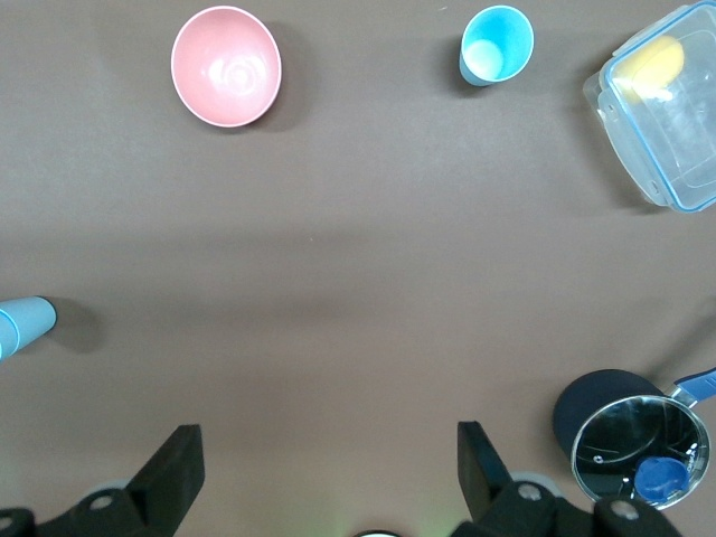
Operator: the spot at (318, 365) further than 50 centimetres from cam
Robot: Yes.
Operator: Check whether the distance from the camera to the spot at (111, 471) is below 100 centimetres.
Robot: Yes.
Operator: What depth does the camera see the spot at (410, 339) at?
Robot: Approximately 62.6 centimetres.
Operator: If you measured from the camera, how much farther would the spot at (124, 481) be than the spot at (386, 49)?
Robot: It's 16.5 centimetres farther away.
Operator: In this picture, how far from the camera is the spot at (93, 238)?
Robot: Roughly 62.4 centimetres.
Operator: Give the 3D distance separating the spot at (410, 339) and the spot at (386, 49).
Robot: Straight line: 39.0 centimetres.
Operator: How far is the spot at (104, 341) from me, looking through this camera?
Robot: The depth is 65.9 centimetres.
Operator: Not the pixel distance, the real one: how far is the spot at (318, 365) from the spot at (124, 481)?
Robot: Roughly 39.5 centimetres.
